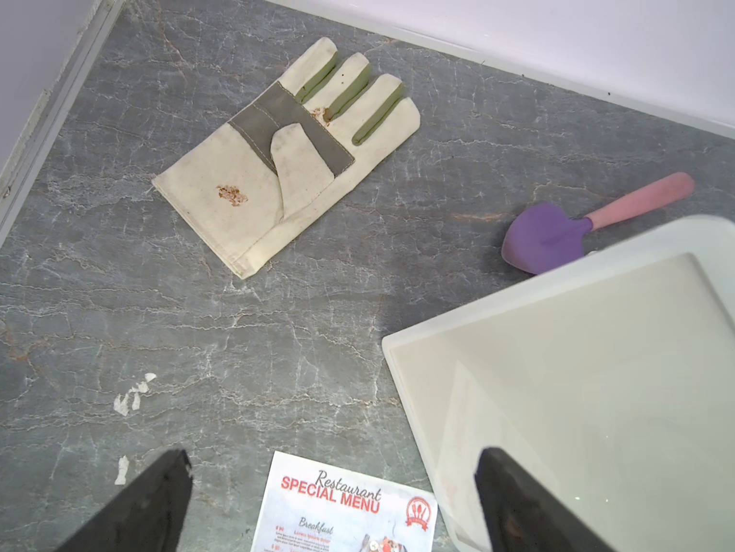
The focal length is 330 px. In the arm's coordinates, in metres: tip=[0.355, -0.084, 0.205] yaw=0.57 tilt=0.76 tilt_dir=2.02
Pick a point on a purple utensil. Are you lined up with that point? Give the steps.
Purple utensil: pixel (542, 244)
Going straight down, the gripper lands at: (300, 413)
Error right in the picture ≈ 0.238 m
Error up in the picture ≈ 0.148 m
Picture right, in the arm's axes = (cos(yaw), sin(yaw)) = (cos(0.57), sin(0.57)) = (0.842, 0.540)
Picture up, in the arm's axes = (-sin(yaw), cos(yaw)) = (-0.540, 0.842)
Move = error right · picture right + error up · picture up = 0.238 · (0.842, 0.540) + 0.148 · (-0.540, 0.842) = (0.120, 0.253) m
Target = tip + move = (0.355, -0.084) + (0.120, 0.253) = (0.475, 0.169) m
Length of the move = √(0.120² + 0.253²) = 0.280 m
Lined up (within 0.02 m)? 0.280 ≥ 0.02, so no
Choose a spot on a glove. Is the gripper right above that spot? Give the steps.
Glove: pixel (295, 151)
Going straight down, the gripper lands at: (300, 413)
Error right in the picture ≈ -0.011 m
Error up in the picture ≈ 0.234 m
Picture right, in the arm's axes = (cos(yaw), sin(yaw)) = (cos(0.57), sin(0.57)) = (0.842, 0.540)
Picture up, in the arm's axes = (-sin(yaw), cos(yaw)) = (-0.540, 0.842)
Move = error right · picture right + error up · picture up = -0.011 · (0.842, 0.540) + 0.234 · (-0.540, 0.842) = (-0.136, 0.191) m
Target = tip + move = (0.355, -0.084) + (-0.136, 0.191) = (0.219, 0.107) m
Length of the move = √((-0.136)² + 0.191²) = 0.234 m
Lined up (within 0.02 m)? 0.234 ≥ 0.02, so no
